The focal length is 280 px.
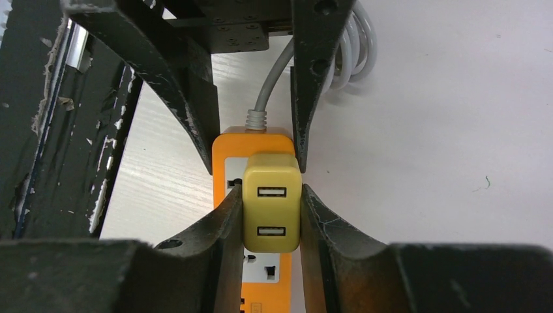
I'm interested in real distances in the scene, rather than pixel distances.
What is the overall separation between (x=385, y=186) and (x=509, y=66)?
14.7 cm

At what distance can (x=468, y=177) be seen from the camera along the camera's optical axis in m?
0.238

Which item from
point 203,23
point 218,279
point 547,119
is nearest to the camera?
point 218,279

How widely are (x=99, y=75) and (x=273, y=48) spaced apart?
15.0 cm

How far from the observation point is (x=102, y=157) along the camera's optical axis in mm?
238

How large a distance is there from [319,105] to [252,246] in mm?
149

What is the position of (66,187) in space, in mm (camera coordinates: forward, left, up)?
(238, 177, -26)

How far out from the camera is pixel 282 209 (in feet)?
0.401

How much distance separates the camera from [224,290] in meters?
0.075

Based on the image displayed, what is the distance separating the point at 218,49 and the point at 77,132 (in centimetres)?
15.5

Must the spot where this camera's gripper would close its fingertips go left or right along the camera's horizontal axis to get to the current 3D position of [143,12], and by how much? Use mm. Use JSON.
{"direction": "left", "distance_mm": 49}

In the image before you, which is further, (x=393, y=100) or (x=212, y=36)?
(x=393, y=100)

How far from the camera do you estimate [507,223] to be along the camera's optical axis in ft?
0.781

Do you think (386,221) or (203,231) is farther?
(386,221)

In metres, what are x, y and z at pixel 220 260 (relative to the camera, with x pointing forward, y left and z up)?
(0.071, 0.014, -0.026)

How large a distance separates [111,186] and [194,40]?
156 millimetres

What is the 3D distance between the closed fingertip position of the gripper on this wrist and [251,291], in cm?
7.6

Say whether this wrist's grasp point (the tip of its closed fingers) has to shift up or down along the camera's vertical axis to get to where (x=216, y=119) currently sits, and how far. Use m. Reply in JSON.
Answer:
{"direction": "up", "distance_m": 0.042}

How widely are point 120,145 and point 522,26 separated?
1.168 ft

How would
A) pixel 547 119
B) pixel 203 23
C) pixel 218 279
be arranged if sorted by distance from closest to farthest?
pixel 218 279 < pixel 203 23 < pixel 547 119

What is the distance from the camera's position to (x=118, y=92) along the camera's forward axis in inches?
9.38

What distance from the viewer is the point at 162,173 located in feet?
0.784

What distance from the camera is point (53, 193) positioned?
0.238 metres

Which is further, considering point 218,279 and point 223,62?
point 223,62

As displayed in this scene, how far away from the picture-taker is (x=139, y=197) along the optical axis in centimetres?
23.9

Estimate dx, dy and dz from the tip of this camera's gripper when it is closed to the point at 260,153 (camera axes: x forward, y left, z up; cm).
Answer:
(0.3, 0.6, 1.9)

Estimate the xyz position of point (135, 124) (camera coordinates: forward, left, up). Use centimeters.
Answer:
(23.9, 11.8, 2.8)
